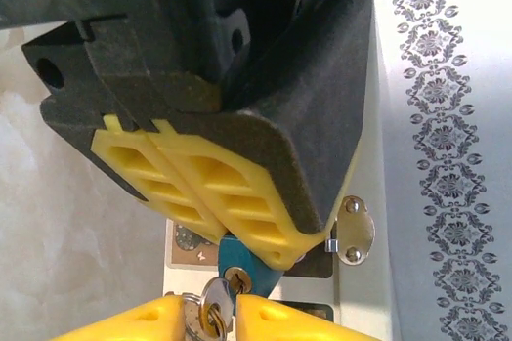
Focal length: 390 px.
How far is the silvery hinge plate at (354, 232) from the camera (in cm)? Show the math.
Actual size: about 2.0 cm
Opposite edges: (342, 261), (364, 204)
Size in pixels = sqrt((364 - 342)^2 + (261 - 204)^2) = 61 px
Depth = focal length * actual size / size in pixels = 390 * 2.0 / 61 = 12.8 cm
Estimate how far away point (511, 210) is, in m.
0.44
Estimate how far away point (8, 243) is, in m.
0.18
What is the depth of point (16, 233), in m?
0.18
